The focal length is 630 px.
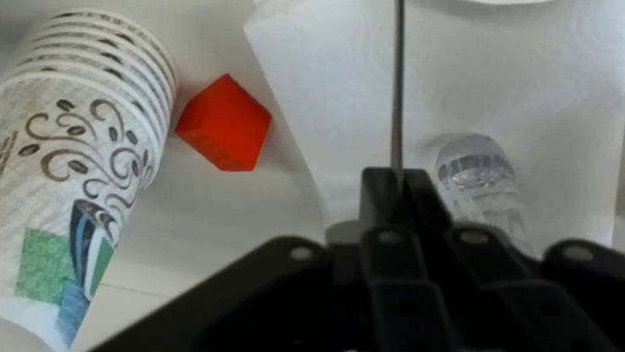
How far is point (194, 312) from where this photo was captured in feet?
0.338

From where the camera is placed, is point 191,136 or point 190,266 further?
point 190,266

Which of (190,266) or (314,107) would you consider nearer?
(314,107)

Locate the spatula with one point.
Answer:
[398, 44]

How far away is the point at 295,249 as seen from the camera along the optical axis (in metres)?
0.121

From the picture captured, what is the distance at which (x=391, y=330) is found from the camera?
94 millimetres

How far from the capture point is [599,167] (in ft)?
1.272

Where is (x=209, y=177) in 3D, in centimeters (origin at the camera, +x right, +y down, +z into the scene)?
(-6.8, 0.1, 40.9)

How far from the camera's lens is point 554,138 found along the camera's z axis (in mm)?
373

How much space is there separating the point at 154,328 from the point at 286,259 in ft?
0.094

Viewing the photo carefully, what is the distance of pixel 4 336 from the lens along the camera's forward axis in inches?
9.07

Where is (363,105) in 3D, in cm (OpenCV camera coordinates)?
(2.8, -3.9, 34.8)

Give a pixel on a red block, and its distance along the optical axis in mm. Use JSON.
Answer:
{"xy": [223, 123], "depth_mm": 343}

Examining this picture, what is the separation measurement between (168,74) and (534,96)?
197 millimetres

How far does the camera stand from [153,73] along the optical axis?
32.1 centimetres

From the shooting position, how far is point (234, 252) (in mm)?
467

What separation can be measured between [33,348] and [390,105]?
214 mm

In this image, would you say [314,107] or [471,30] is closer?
[471,30]

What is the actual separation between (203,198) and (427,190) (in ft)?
0.946
